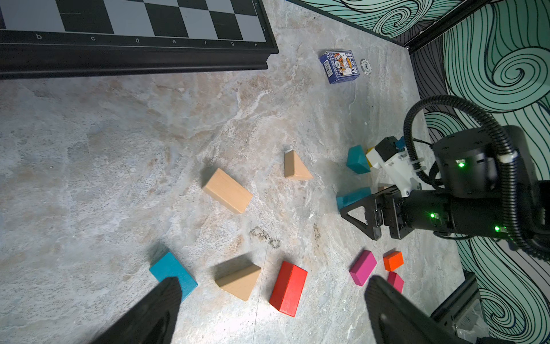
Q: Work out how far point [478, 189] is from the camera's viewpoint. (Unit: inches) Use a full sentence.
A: Point [478, 189] has a depth from the camera of 8.7 in.
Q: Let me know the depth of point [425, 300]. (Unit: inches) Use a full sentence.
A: Point [425, 300] has a depth from the camera of 18.1 in.
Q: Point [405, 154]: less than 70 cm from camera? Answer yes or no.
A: Yes.
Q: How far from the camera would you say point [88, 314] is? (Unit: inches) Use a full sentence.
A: The camera sees point [88, 314] at a depth of 7.6 in.
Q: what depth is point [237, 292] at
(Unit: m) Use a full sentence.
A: Seen from the camera, point [237, 292] lies at a depth of 0.237 m.
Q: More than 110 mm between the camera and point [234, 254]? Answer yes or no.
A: Yes.
